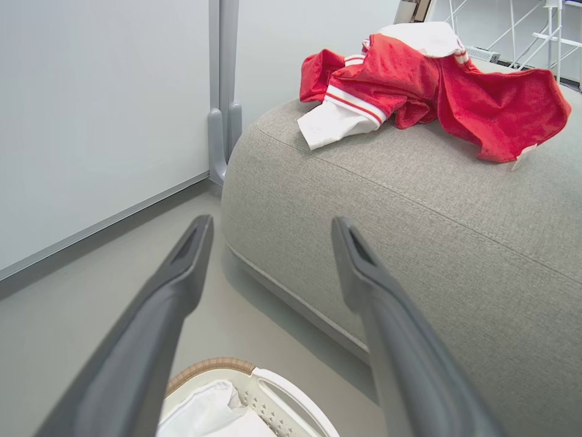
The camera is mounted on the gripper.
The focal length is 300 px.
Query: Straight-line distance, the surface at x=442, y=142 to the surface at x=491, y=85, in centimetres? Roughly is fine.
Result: Straight line: 8 cm.
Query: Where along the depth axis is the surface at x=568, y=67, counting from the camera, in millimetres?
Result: Roughly 2590 mm from the viewpoint.
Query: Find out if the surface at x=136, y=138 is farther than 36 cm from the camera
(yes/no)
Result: yes
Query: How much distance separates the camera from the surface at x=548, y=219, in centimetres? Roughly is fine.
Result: 31 cm, roughly.
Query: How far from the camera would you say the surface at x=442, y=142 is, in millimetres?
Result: Somewhere near 381 mm.
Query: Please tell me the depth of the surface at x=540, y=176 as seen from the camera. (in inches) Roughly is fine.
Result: That's 14 in.
